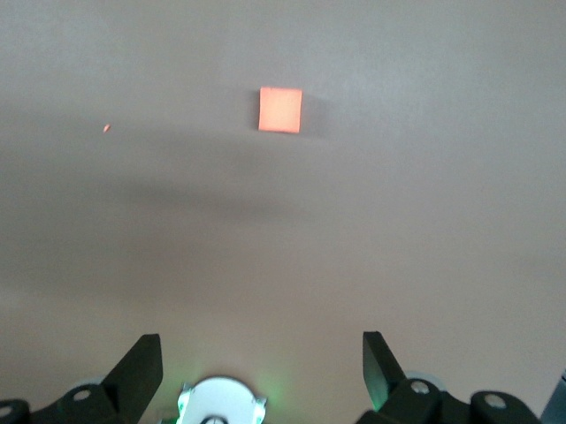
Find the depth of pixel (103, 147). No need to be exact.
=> 59 centimetres.
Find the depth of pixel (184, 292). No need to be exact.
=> 66 centimetres.
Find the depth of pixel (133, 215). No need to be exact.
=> 62 centimetres.
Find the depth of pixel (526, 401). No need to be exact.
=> 71 centimetres.
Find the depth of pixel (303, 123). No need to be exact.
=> 56 centimetres.
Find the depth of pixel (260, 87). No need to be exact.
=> 55 centimetres.
